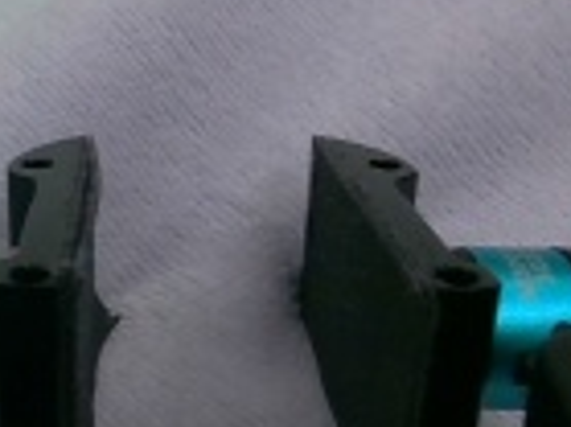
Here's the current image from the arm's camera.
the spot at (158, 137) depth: 116mm.
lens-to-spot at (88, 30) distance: 122mm.
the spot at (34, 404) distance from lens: 75mm.
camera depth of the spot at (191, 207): 110mm.
